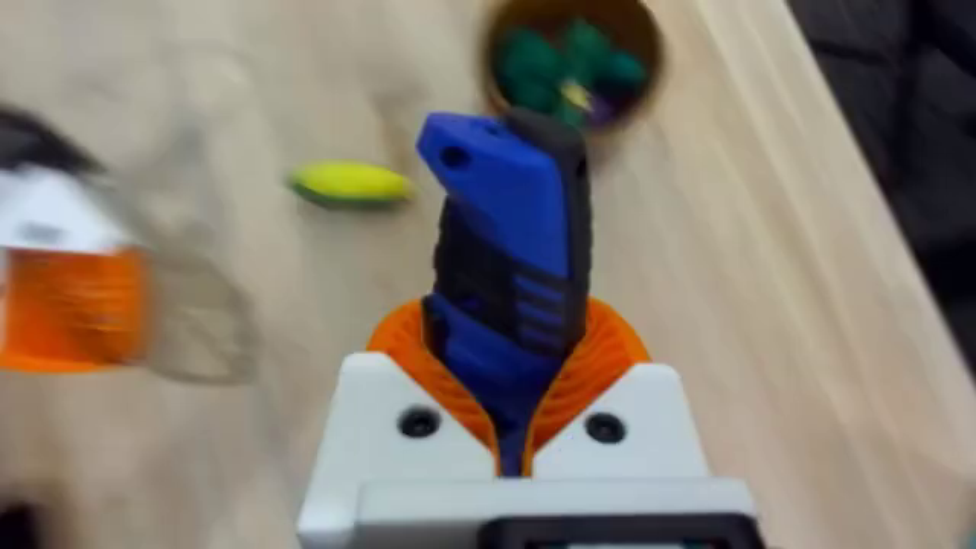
**So how long's the yellow vegetable in mm? A rough figure will do.**
~96 millimetres

**how wide is the yellow vegetable, more than 20 millimetres? Write 1 for yes and 0 for no.**
1

**Depth check: which is nearer the camera, the yellow vegetable or the blue screwdriver?**
The blue screwdriver

**Judging from the image, how far is the blue screwdriver at x=504, y=261 from the orange bucket at x=575, y=61 in mm? A rough figure will do.**
~362 millimetres

